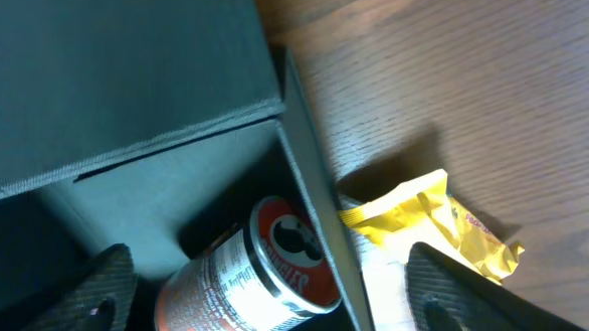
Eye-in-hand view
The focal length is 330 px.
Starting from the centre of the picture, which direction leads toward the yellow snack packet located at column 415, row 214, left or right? right
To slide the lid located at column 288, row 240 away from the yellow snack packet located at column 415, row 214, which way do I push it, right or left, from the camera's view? left
